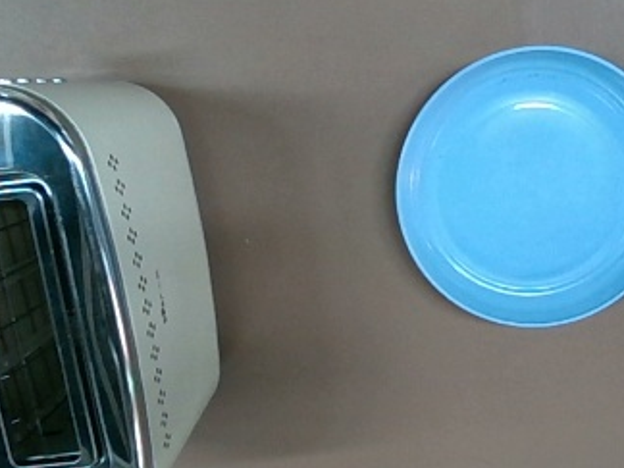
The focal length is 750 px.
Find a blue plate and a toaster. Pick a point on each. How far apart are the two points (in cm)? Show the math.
Blue plate: pixel (538, 164), depth ≈ 53.5 cm
Toaster: pixel (43, 193), depth ≈ 35.3 cm
Gap in the image plane ≈ 26.7 cm
Depth gap = 53.5 − 35.3 = 18.2 cm
Total distance = √(gap in the image plane² + depth gap²) = √(26.7² + 18.2²) = 32.3 cm
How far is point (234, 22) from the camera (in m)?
0.516
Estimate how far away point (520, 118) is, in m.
0.528
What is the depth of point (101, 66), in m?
0.519
